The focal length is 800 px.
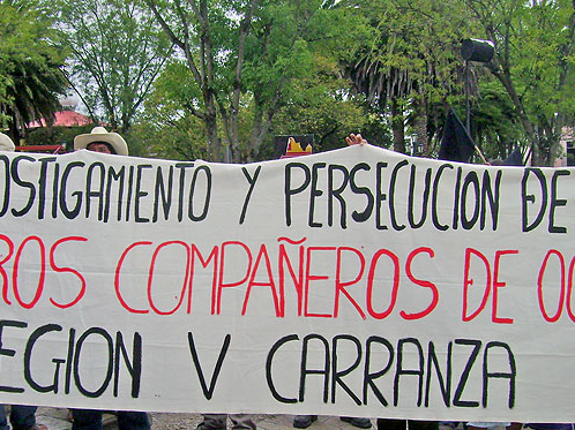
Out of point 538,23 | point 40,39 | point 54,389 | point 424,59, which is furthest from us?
point 40,39

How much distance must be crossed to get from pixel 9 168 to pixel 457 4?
14.5 m

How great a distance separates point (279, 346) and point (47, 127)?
3105cm

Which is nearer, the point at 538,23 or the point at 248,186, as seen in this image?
the point at 248,186

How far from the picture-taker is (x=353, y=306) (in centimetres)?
400

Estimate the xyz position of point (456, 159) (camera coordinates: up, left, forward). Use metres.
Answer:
(0.30, -0.93, 4.49)

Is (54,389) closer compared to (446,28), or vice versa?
(54,389)

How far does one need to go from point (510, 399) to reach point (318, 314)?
1.04 meters

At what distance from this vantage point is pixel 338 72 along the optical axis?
91.8 feet

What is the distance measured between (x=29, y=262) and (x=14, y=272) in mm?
91

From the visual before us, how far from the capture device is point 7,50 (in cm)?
1966

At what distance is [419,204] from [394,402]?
3.29 feet

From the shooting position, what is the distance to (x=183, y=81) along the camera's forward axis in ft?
59.5

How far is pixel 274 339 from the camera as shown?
396cm

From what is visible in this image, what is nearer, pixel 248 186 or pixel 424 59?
pixel 248 186

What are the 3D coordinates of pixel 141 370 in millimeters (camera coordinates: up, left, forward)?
(-776, 727, 3901)

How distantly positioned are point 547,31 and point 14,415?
13.8 metres

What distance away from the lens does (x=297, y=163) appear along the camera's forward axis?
4087 millimetres

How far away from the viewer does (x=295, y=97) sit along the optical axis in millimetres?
17994

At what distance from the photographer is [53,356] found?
3882 millimetres

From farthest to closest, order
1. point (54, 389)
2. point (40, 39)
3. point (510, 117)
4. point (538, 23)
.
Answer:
point (510, 117) → point (40, 39) → point (538, 23) → point (54, 389)

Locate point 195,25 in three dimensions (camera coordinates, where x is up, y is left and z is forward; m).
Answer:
(3.96, 1.93, 16.82)

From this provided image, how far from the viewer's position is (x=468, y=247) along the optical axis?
4043 millimetres
